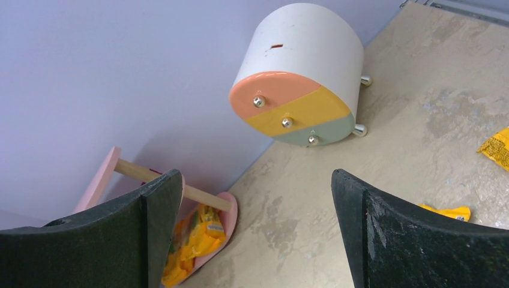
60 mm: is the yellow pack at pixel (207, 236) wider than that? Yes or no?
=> Yes
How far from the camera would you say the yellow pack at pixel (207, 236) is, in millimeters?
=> 651 mm
